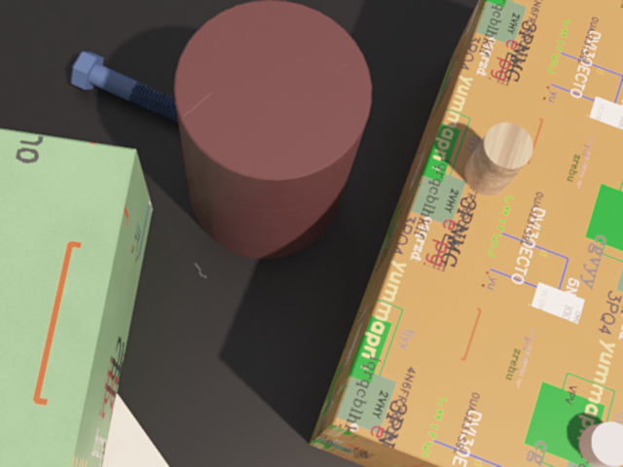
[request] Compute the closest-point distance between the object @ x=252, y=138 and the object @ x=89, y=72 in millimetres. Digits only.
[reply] 7
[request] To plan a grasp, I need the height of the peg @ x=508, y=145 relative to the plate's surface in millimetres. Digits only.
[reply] 21
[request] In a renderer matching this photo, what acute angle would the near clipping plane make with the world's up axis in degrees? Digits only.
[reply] 73
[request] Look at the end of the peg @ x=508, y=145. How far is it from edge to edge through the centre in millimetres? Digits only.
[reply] 13
